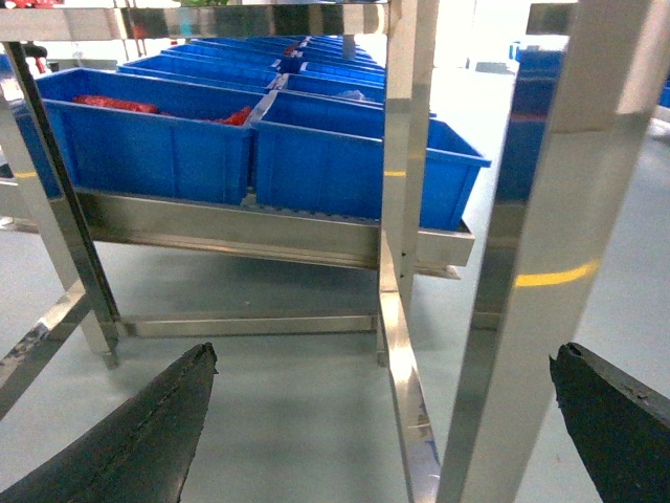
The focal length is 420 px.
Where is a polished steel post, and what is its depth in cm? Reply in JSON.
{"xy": [57, 212], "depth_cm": 69.8}
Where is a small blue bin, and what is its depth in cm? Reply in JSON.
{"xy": [296, 177], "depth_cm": 84.7}
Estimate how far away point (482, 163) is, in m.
0.829
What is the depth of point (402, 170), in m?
0.672
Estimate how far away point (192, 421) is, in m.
0.088
